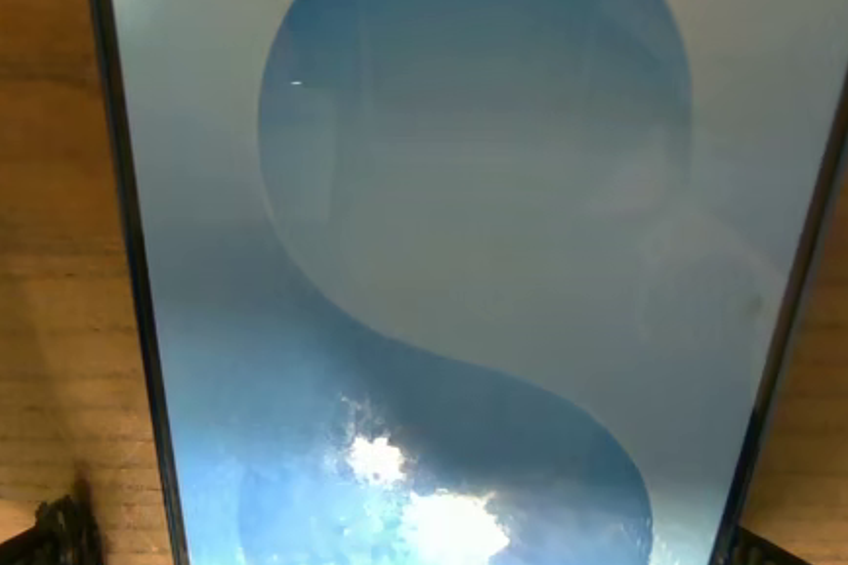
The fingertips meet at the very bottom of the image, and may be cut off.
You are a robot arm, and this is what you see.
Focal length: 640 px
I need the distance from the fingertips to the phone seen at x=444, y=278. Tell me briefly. 4.7 cm in a straight line.
